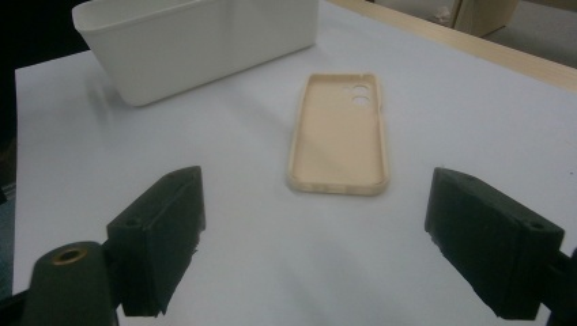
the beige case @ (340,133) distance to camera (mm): 283
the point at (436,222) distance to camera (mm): 92
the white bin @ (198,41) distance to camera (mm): 322
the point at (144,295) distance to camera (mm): 65
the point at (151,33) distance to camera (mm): 294
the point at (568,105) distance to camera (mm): 287
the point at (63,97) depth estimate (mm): 370
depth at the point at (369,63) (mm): 369
